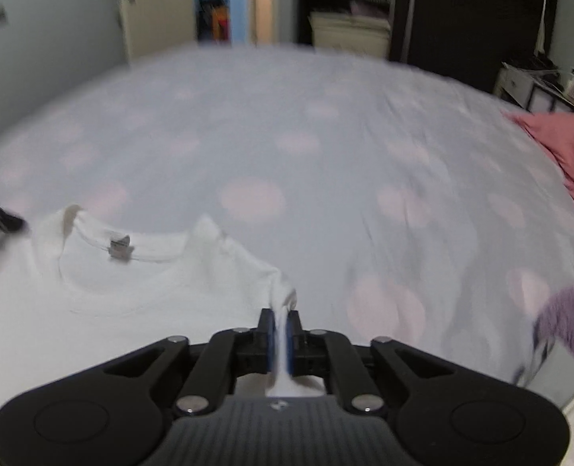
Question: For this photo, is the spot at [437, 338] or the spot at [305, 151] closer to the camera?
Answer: the spot at [437, 338]

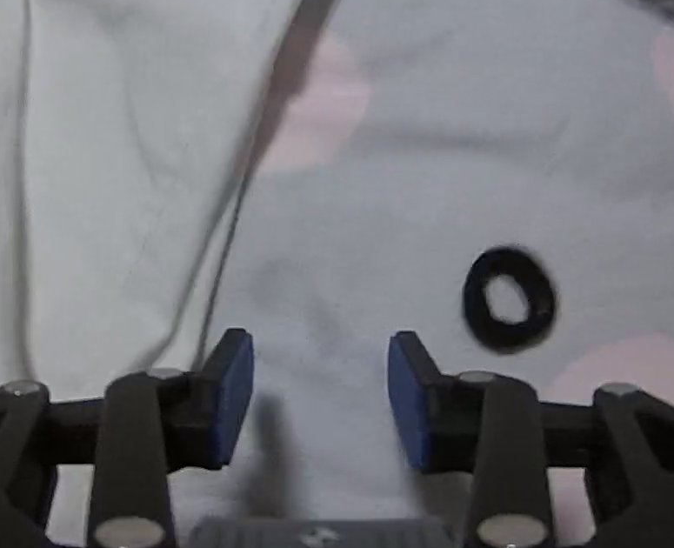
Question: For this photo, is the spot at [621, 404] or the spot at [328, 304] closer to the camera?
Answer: the spot at [621, 404]

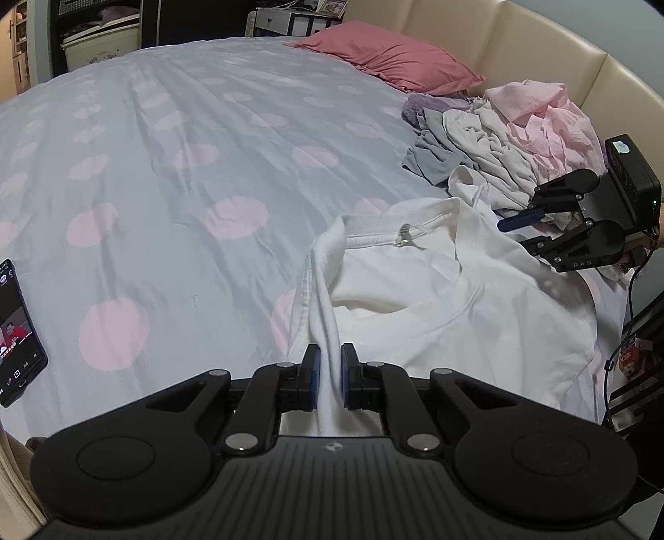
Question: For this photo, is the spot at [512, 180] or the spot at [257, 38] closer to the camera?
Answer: the spot at [512, 180]

